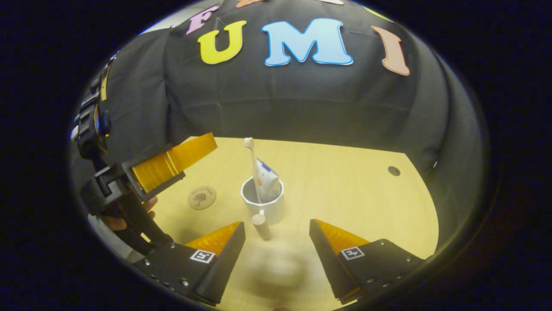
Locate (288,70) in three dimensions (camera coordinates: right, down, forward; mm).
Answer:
(46, -407, 453)

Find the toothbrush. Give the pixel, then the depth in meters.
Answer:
(249,143), 0.219 meters

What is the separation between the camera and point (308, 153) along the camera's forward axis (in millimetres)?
496

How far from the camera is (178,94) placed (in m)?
0.674

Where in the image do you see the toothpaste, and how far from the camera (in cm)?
[267,179], 19.2 cm

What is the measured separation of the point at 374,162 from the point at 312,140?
11.77 inches

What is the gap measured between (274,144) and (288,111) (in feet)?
0.578

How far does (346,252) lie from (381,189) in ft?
1.185

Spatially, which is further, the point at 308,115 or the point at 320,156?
the point at 308,115

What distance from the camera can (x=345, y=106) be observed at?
0.465m

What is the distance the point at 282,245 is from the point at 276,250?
18mm

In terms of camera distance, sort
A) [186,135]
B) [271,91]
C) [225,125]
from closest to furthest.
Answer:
[271,91]
[225,125]
[186,135]

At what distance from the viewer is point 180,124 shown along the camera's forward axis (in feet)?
2.554

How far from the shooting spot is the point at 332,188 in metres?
0.351

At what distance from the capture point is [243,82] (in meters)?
0.541

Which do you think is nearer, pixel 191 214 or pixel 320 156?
pixel 191 214

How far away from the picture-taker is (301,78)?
459 millimetres

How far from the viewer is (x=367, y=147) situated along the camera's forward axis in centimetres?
53.0

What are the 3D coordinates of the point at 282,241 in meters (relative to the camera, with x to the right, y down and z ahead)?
(0.012, 0.190, 0.236)
